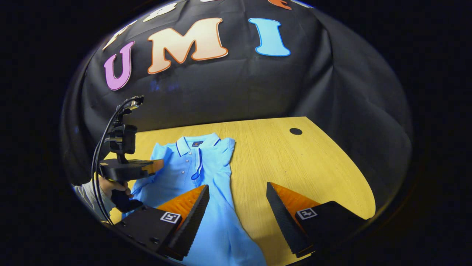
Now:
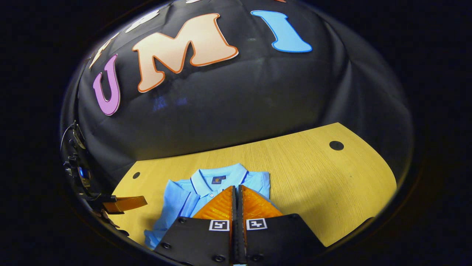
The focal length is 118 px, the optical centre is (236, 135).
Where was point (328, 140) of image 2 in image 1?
[289, 127]
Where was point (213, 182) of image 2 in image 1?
[193, 145]
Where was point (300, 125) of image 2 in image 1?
[269, 113]
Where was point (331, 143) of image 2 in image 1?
[291, 129]
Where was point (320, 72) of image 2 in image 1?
[294, 74]
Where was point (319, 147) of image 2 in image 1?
[280, 130]
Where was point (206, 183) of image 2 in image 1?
[187, 146]
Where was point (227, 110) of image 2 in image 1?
[212, 94]
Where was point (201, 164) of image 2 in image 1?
[185, 133]
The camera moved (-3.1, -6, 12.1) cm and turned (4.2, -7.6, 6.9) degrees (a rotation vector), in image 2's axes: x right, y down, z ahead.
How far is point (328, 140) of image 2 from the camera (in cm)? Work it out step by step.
In image 1: (289, 127)
Lens distortion: too large to triangulate
Estimated depth ≈ 31.7 cm
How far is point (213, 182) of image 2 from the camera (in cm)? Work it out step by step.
In image 1: (193, 145)
Lens distortion: too large to triangulate
Estimated depth ≈ 30.6 cm
